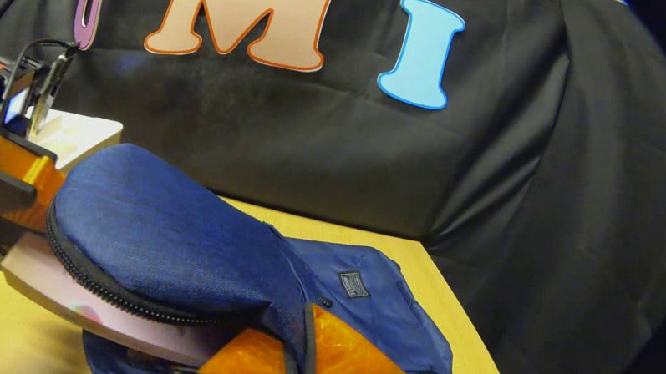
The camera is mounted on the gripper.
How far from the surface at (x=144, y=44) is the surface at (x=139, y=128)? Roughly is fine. 22 centimetres
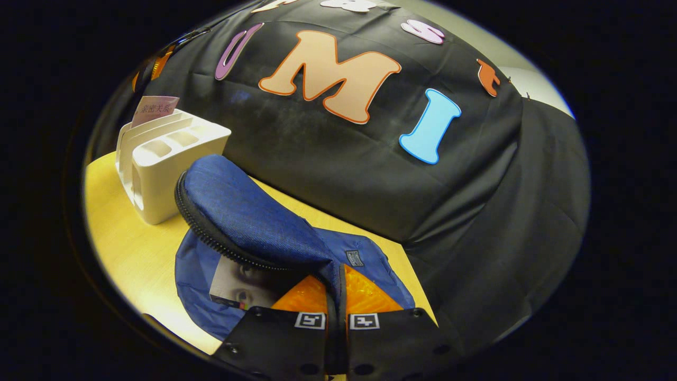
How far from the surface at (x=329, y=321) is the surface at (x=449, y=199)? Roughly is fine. 67 centimetres
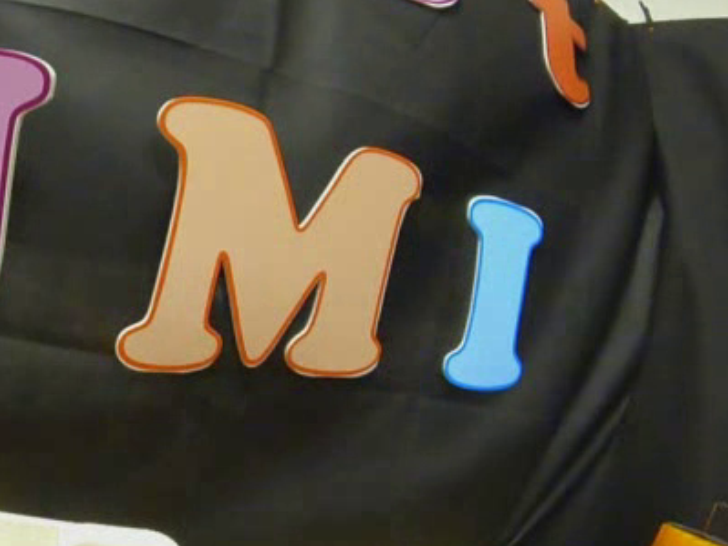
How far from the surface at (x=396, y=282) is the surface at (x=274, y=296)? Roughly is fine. 17 centimetres
